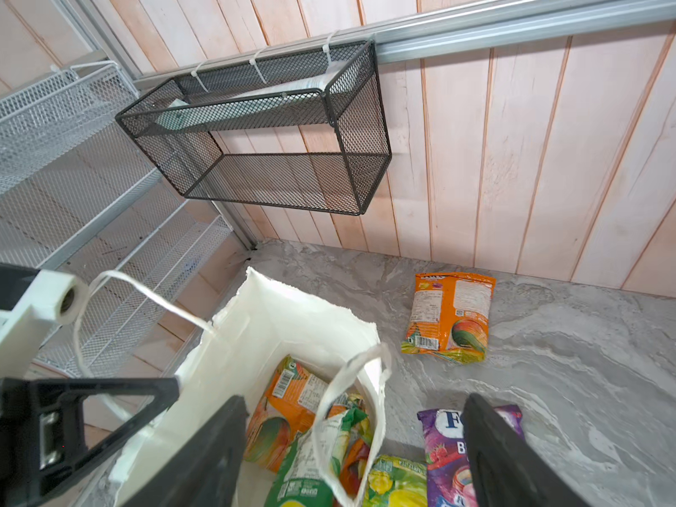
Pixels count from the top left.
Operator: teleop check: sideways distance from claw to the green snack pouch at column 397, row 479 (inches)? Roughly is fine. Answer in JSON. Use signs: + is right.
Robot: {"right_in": 2}
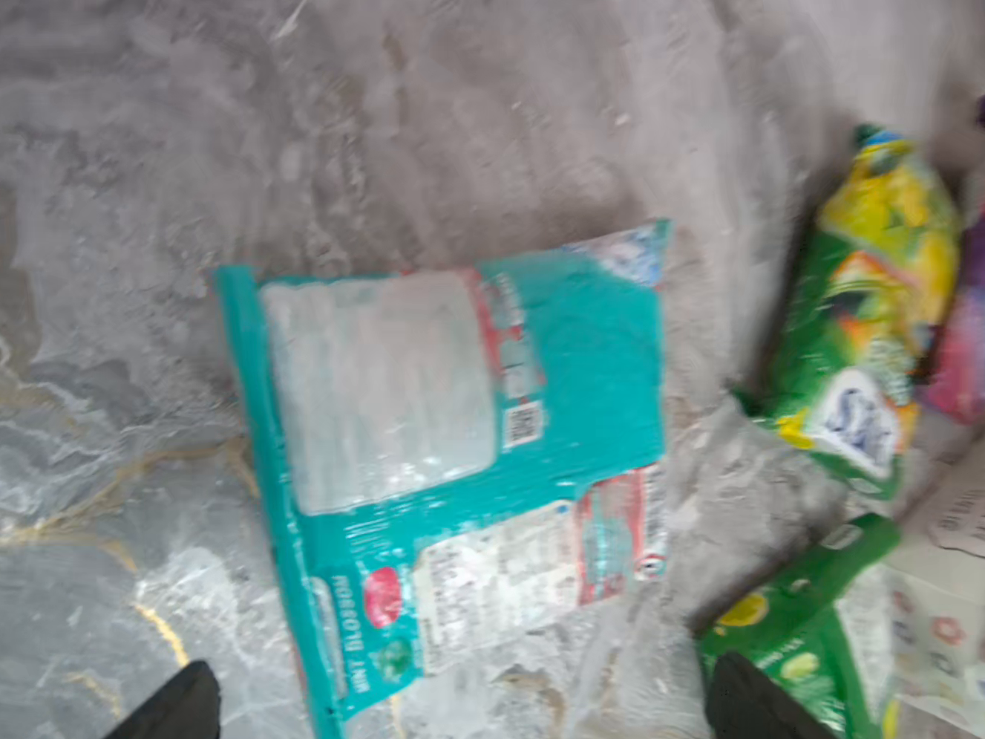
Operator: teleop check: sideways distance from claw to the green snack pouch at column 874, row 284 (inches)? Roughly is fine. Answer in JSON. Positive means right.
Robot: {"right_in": 7}
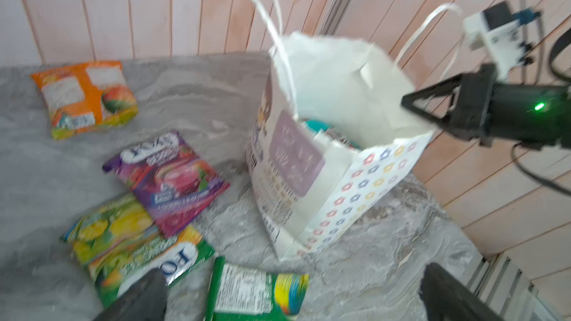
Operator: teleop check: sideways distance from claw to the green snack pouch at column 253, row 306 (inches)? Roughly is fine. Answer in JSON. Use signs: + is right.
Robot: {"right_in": -2}
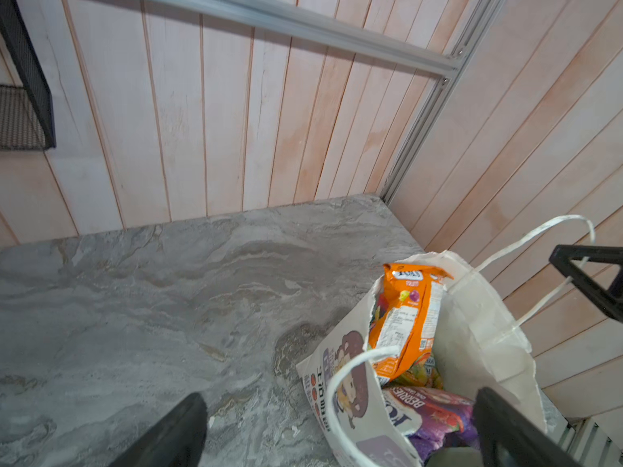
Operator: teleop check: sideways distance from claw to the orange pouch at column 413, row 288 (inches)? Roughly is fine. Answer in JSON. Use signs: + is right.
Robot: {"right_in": 3}
